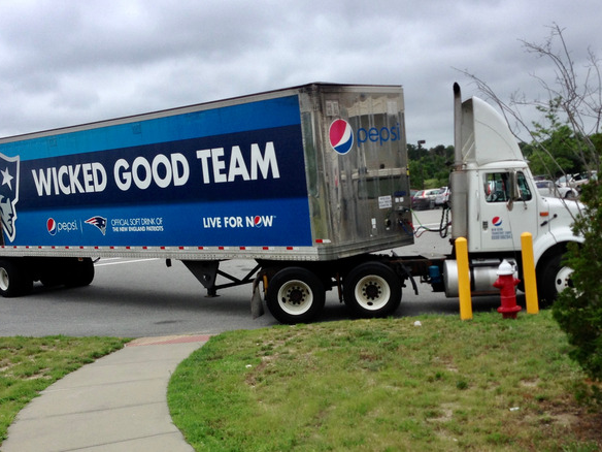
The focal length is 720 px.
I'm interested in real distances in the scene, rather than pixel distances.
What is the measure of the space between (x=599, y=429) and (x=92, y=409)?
182 inches

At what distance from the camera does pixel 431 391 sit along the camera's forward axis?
6355 millimetres

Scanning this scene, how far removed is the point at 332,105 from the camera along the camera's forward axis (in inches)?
439

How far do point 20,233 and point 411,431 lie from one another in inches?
539

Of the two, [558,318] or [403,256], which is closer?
[558,318]

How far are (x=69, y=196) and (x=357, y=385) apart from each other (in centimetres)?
1039

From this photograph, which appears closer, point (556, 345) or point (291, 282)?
point (556, 345)

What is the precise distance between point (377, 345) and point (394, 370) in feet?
4.09

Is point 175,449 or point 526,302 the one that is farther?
point 526,302

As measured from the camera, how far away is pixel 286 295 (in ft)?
38.6

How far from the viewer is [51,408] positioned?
7218 millimetres

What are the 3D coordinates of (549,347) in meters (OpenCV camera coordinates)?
(2.53, 1.23, 7.32)

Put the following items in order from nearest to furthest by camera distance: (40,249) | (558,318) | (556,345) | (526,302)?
(558,318) < (556,345) < (526,302) < (40,249)

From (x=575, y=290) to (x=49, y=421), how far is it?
4.79 meters

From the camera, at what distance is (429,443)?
5.09 meters

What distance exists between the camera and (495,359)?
7183 mm

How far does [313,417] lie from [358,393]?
0.63 metres

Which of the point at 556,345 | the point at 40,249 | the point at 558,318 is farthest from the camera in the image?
the point at 40,249

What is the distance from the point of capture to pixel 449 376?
6.75 meters

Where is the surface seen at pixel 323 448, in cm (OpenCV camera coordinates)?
(16, 162, 525)

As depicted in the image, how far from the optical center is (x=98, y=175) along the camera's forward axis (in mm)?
14596

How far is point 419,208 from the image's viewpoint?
50.1 metres

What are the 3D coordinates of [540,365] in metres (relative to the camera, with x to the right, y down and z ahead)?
(2.23, 1.30, 6.69)
